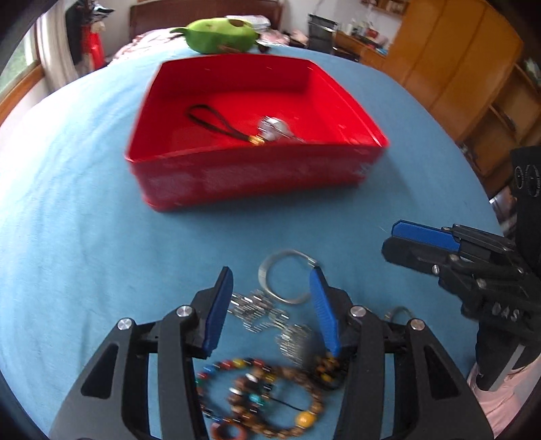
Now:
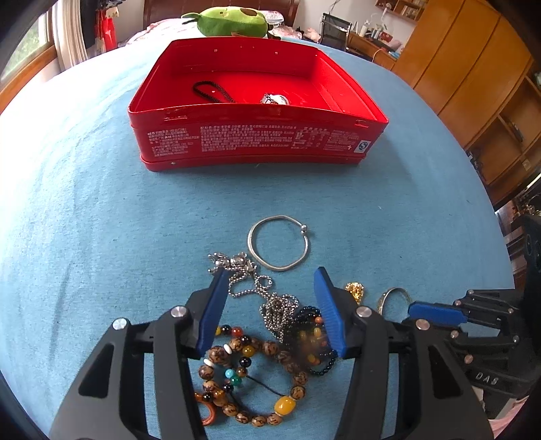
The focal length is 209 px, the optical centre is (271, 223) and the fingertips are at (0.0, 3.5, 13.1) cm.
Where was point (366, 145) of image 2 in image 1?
[366, 168]
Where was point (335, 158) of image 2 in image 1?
[336, 182]
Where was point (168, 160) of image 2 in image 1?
[172, 200]
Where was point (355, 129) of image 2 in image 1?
[357, 156]
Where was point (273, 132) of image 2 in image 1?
[276, 168]
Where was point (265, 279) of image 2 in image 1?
[280, 313]
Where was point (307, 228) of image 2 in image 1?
[314, 260]
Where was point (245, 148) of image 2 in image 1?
[249, 183]
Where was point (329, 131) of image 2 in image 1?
[331, 161]
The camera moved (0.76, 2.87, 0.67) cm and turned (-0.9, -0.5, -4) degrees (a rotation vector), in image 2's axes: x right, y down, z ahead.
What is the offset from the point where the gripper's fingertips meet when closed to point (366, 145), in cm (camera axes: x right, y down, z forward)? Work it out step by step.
Same point in image 1: (366, 168)
Lens distortion: too large to triangulate
Estimated depth ≈ 20.3 cm
Right of the camera ≈ 10.4 cm
Down from the camera ≈ -8.5 cm
From the fingertips = (right, down, depth) - fingertips = (10.4, -8.5, 20.3) - (0.0, 3.5, 13.1) = (10.4, -12.0, 7.2) cm
If I closed now, would that point be between the fingertips? no
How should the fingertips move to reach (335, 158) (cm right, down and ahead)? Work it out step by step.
Same point in image 1: (336, 182)
Lens distortion: too large to triangulate
Estimated depth ≈ 21.5 cm
Right of the camera ≈ 7.0 cm
Down from the camera ≈ -7.1 cm
From the fingertips = (right, down, depth) - fingertips = (7.0, -7.1, 21.5) - (0.0, 3.5, 13.1) = (7.0, -10.6, 8.4) cm
If I closed now, would that point be between the fingertips? no
